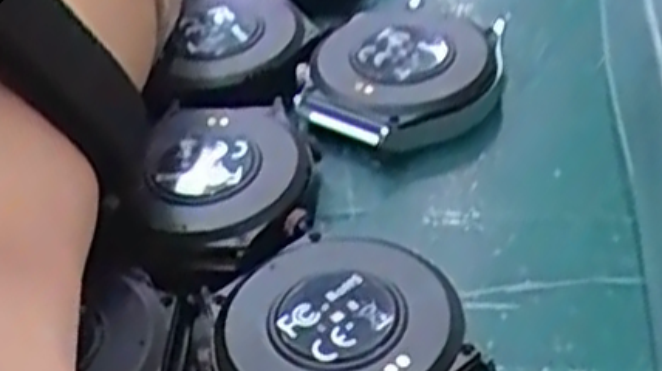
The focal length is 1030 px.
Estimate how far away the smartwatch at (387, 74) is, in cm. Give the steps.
Endpoints: (296, 72), (503, 72)
Physical span ≈ 4.9 cm
Span in pixels = 503 - 296 = 207 px
Distance from the camera = focal length · physical span / span in pixels = 1030 · 4.9 / 207 = 24.4 cm
